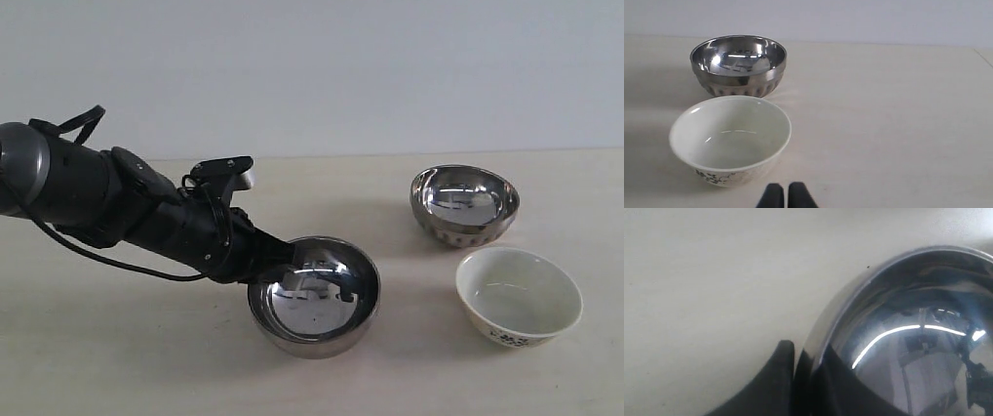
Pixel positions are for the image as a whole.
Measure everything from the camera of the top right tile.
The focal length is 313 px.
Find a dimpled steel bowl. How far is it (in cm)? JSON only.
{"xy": [738, 63], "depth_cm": 49.1}
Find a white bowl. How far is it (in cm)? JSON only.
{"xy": [730, 139], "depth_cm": 39.2}
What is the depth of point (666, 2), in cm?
63.0
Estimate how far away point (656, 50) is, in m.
0.609
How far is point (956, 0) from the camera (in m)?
0.608
